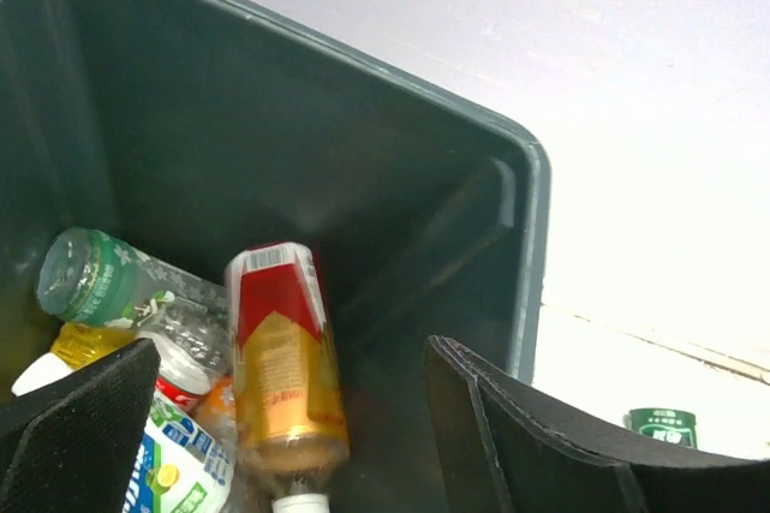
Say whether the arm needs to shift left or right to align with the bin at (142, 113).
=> left
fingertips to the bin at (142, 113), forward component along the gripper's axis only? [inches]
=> 7.4 inches
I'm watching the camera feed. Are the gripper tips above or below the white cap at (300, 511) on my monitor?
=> above
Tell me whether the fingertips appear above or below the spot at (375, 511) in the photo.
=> above
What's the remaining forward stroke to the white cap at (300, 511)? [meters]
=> 0.010 meters
